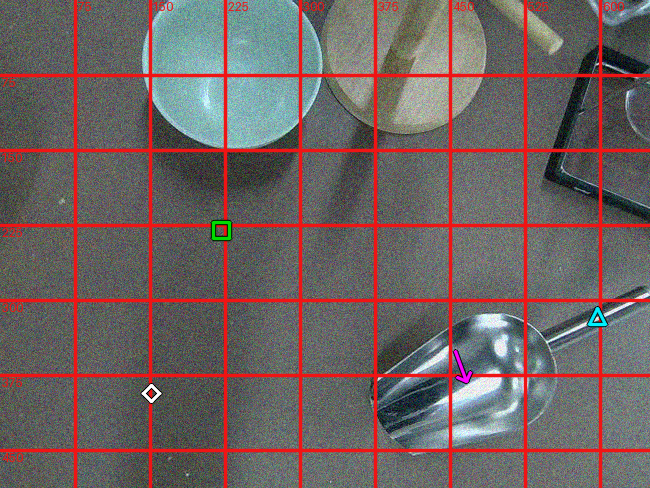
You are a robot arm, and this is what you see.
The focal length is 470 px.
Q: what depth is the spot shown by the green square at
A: roughly 400 millimeters
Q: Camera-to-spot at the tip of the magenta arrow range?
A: roughly 386 millimeters
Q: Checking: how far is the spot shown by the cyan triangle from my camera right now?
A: roughly 371 millimeters
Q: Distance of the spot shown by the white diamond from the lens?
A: roughly 385 millimeters
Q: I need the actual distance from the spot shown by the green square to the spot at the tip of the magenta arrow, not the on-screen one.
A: roughly 240 millimeters
